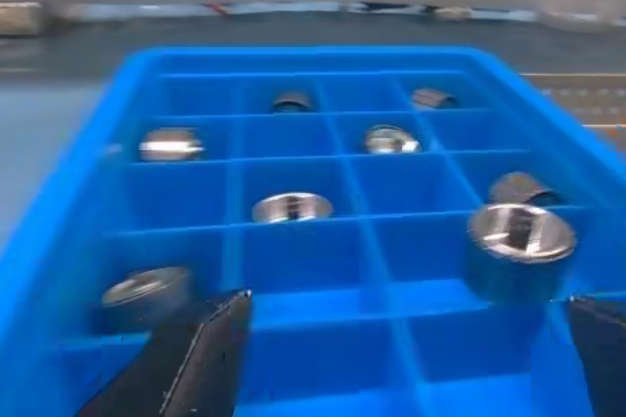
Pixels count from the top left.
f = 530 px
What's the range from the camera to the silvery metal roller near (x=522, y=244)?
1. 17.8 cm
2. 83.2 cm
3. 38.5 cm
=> 1
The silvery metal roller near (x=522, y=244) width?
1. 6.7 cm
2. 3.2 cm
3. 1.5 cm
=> 2
